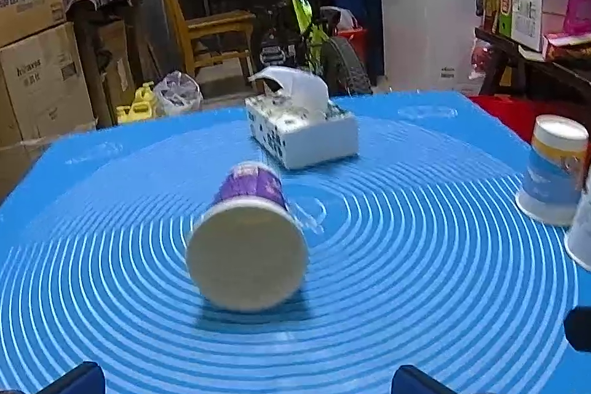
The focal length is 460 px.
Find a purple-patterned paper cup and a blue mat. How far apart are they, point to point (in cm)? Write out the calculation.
Purple-patterned paper cup: pixel (249, 233), depth ≈ 29.3 cm
Blue mat: pixel (374, 349), depth ≈ 27.8 cm
Gap across the image ≈ 10.7 cm
Depth gap = 29.3 - 27.8 = 1.5 cm
Total distance = √(gap across the image² + depth gap²) = √(10.7² + 1.5²) = 10.8 cm
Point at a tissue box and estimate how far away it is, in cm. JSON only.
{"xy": [303, 128], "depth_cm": 46.8}
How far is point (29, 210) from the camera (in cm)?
50.7
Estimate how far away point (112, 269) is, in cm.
38.6
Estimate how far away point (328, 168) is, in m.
0.49
